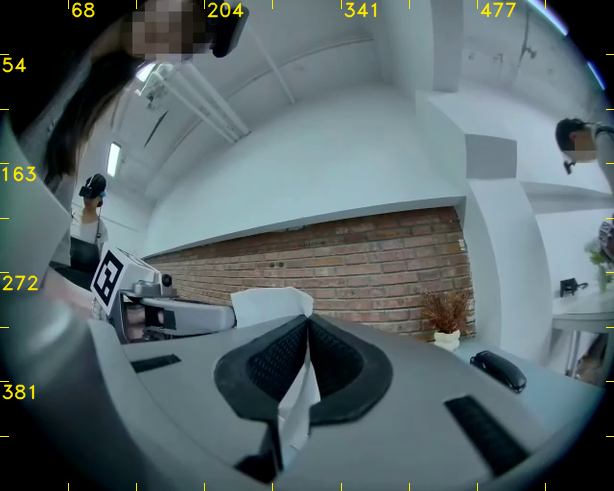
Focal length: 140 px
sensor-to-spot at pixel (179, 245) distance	1.35m
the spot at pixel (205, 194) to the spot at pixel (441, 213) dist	2.06m
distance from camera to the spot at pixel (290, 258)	0.90m
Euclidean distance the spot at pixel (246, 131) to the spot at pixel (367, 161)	1.59m
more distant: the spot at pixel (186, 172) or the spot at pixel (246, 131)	the spot at pixel (186, 172)
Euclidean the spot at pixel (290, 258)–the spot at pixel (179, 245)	1.46m
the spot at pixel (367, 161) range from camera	0.74m
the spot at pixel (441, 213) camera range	0.63m
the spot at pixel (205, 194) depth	1.38m
